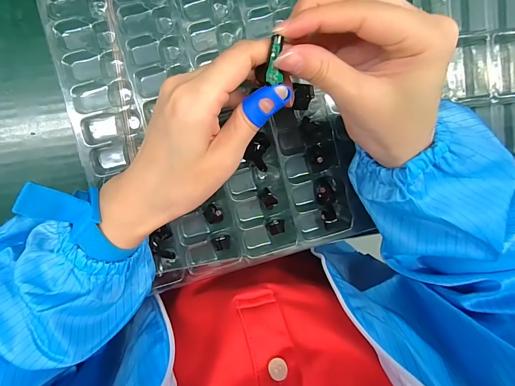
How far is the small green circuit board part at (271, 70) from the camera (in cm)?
17.2
